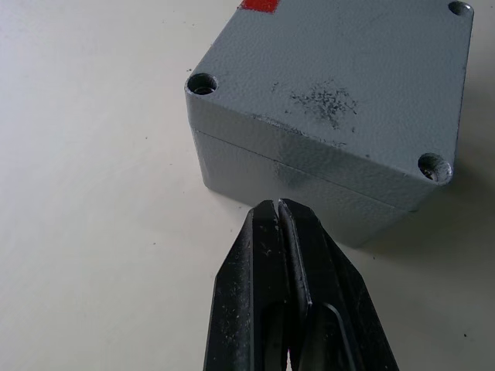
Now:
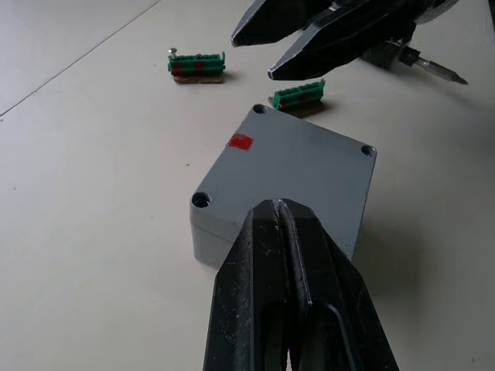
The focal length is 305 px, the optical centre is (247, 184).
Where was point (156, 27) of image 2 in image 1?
out of view
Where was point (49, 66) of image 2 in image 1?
out of view
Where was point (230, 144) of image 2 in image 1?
[244, 7]
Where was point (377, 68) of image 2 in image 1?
out of view
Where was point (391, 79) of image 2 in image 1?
out of view
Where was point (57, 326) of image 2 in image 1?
[29, 282]
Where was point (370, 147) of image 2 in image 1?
[463, 4]
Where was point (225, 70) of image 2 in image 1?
out of view
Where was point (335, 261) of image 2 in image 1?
on the gripper
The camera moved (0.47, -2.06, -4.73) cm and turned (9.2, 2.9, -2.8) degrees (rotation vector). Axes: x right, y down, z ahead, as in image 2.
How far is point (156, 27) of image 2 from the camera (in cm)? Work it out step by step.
Match in image 1: out of view, so can't triangulate
Depth by eye ≈ 30.9 cm
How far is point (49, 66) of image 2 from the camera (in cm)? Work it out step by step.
Match in image 1: out of view, so can't triangulate
Depth by eye ≈ 25.7 cm
